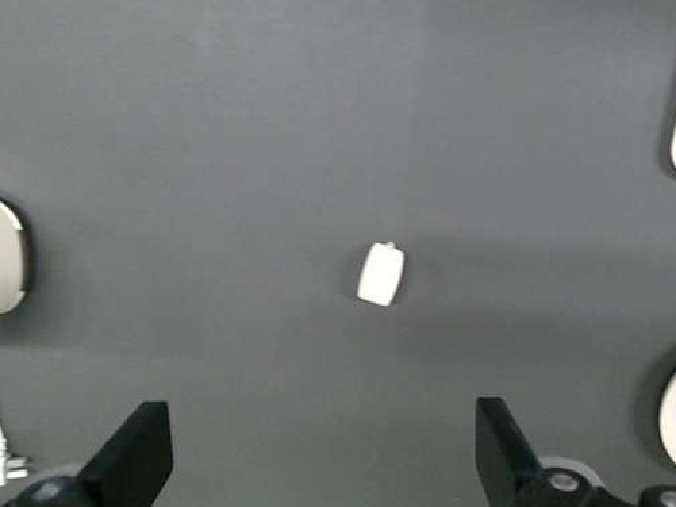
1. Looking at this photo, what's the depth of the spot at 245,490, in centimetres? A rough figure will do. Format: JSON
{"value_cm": 66}
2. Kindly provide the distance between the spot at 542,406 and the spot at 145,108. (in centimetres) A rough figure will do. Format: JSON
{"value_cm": 55}
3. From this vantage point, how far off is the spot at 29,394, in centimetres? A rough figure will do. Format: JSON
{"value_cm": 64}
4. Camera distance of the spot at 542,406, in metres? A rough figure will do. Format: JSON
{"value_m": 0.61}
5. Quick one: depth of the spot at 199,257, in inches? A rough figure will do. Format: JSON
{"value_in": 23}
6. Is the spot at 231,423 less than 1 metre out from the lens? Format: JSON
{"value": true}
